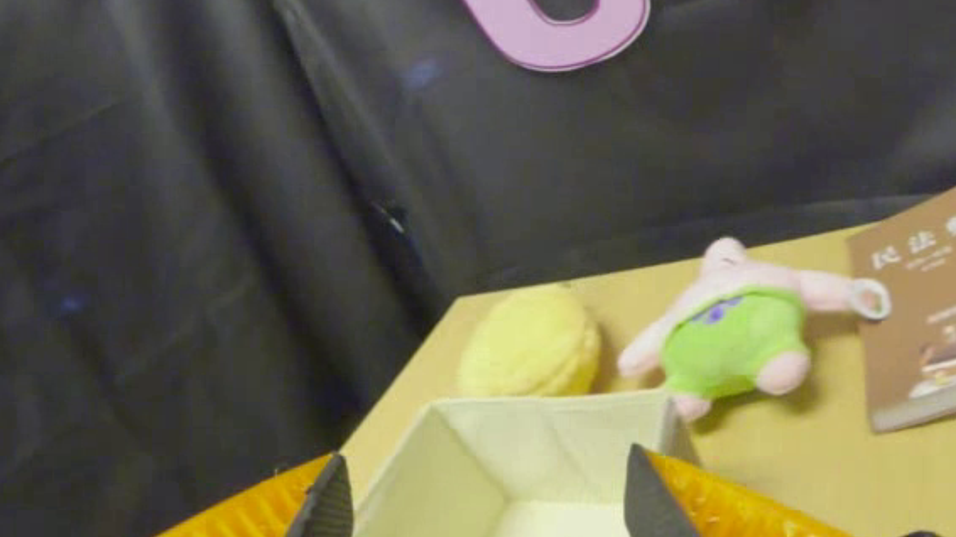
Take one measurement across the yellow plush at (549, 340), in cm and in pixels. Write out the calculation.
True size ≈ 15.1 cm
Endpoints: (467, 342), (604, 339)
Size in the image = √((604 - 467)² + (342 - 339)²) = 137 px
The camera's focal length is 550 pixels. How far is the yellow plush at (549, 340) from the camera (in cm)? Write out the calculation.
Distance = focal length × true size / size in the image = 550 × 15.1 / 137 = 60.6 cm
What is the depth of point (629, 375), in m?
0.587
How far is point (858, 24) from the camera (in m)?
0.559
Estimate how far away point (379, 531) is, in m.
0.343
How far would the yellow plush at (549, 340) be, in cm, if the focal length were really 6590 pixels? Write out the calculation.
Distance = focal length × true size / size in the image = 6590 × 15.1 / 137 = 726.3 cm
